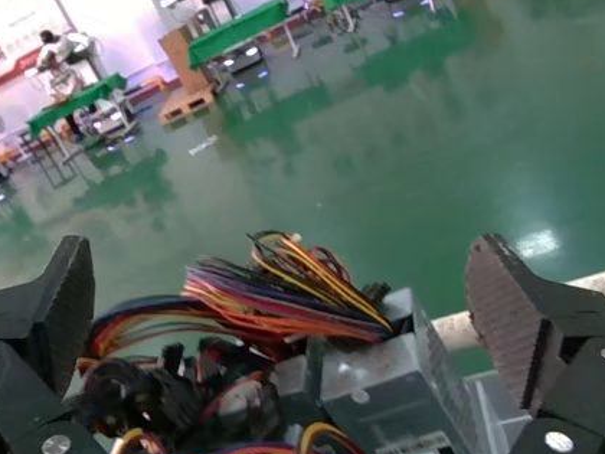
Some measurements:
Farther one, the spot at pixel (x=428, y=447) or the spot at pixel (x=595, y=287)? spot at pixel (x=595, y=287)
